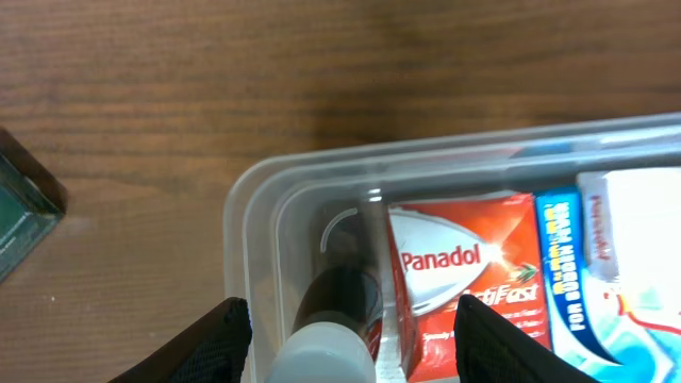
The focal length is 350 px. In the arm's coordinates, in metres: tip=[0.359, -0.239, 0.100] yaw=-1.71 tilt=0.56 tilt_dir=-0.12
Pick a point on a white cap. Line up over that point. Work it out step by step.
White cap: pixel (322, 355)
Where the gripper would land: (340, 311)
Offset right in the image ≈ -0.004 m
Offset up in the image ≈ -0.009 m
Image right, in the arm's axes = (cos(yaw), sin(yaw)) = (cos(-1.71), sin(-1.71)) = (-0.139, -0.990)
Image up, in the arm's axes = (-sin(yaw), cos(yaw)) = (0.990, -0.139)
Move = offset right · image right + offset up · image up = -0.004 · (-0.139, -0.990) + (-0.009) · (0.990, -0.139) = (-0.008, 0.005) m
New position = tip + move = (0.359, -0.239) + (-0.008, 0.005) = (0.351, -0.234) m
Distance to move = √((-0.008)² + 0.005²) = 0.009 m
Lined up already (within 0.02 m)? 0.009 < 0.02, so yes
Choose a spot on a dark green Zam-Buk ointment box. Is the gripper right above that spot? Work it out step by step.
Dark green Zam-Buk ointment box: pixel (32, 213)
Where the gripper would land: (340, 311)
Offset right in the image ≈ -0.173 m
Offset up in the image ≈ 0.030 m
Image right, in the arm's axes = (cos(yaw), sin(yaw)) = (cos(-1.71), sin(-1.71)) = (-0.139, -0.990)
Image up, in the arm's axes = (-sin(yaw), cos(yaw)) = (0.990, -0.139)
Move = offset right · image right + offset up · image up = -0.173 · (-0.139, -0.990) + 0.030 · (0.990, -0.139) = (0.054, 0.167) m
New position = tip + move = (0.359, -0.239) + (0.054, 0.167) = (0.413, -0.072) m
Distance to move = √(0.054² + 0.167²) = 0.176 m
Lined up (within 0.02 m)? 0.176 ≥ 0.02, so no
